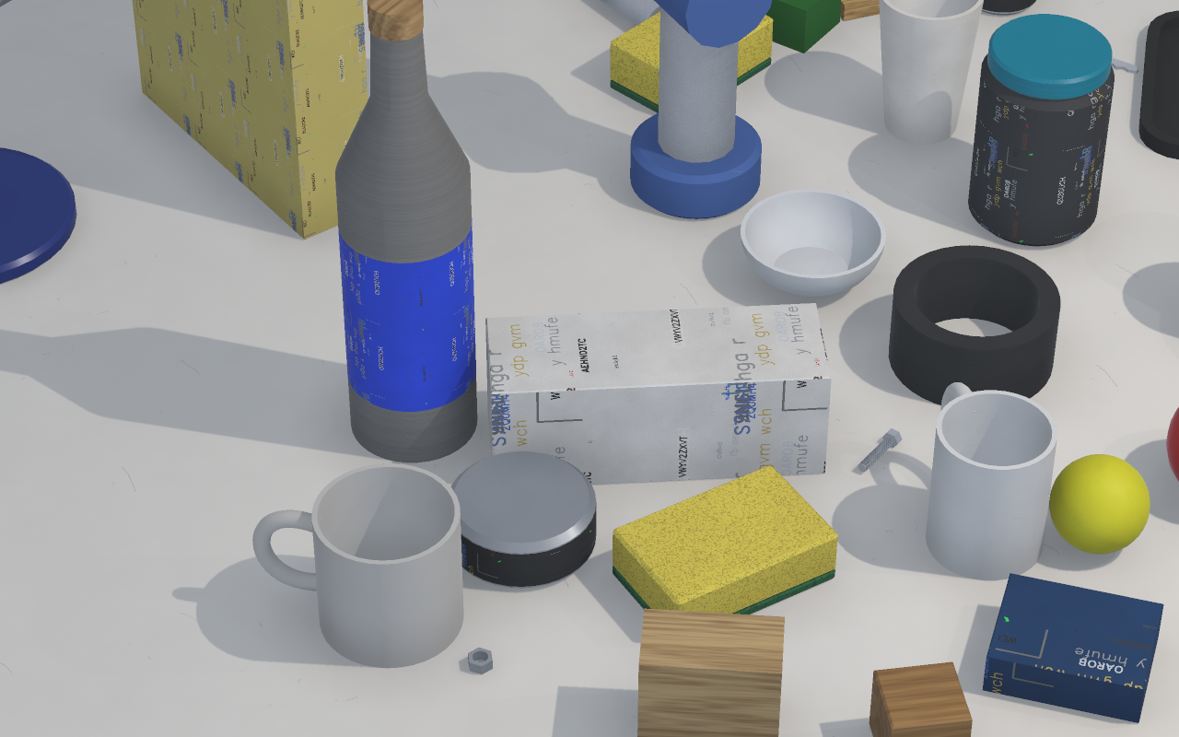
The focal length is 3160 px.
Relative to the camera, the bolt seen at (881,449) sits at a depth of 1.86 metres.
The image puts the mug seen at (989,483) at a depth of 1.74 metres.
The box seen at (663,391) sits 1.81 metres from the camera.
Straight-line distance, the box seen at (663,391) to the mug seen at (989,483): 0.20 metres.
